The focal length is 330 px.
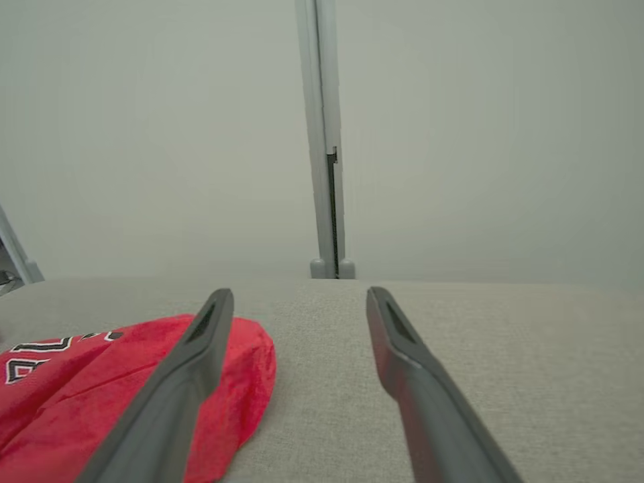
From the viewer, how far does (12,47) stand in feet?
2.369

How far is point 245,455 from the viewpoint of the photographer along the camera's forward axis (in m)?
0.224

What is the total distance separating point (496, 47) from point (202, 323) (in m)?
0.706

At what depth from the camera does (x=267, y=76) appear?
2.224ft

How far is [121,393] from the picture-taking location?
0.217m

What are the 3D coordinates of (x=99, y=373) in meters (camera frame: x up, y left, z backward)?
(-0.098, 0.167, -0.225)

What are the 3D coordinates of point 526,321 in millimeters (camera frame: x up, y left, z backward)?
(-85, -215, -358)

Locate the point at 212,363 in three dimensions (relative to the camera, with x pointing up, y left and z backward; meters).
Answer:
(-0.030, 0.027, -0.076)

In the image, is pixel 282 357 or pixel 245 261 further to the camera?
pixel 245 261

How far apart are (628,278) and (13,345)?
1.084 meters

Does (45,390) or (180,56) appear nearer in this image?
(45,390)

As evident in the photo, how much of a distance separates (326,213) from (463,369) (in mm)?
533

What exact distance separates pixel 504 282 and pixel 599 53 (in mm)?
445

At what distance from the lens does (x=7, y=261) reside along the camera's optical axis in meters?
1.702

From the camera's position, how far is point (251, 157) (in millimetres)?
749

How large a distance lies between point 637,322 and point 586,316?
4.6 centimetres

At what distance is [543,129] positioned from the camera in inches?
25.21

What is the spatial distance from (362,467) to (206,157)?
0.716 metres

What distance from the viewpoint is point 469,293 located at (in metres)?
0.420

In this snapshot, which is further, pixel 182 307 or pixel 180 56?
pixel 180 56

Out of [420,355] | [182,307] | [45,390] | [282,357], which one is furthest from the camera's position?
[182,307]

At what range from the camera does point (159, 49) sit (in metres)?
0.684

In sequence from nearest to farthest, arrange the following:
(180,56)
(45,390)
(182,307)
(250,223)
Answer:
(45,390) → (182,307) → (180,56) → (250,223)
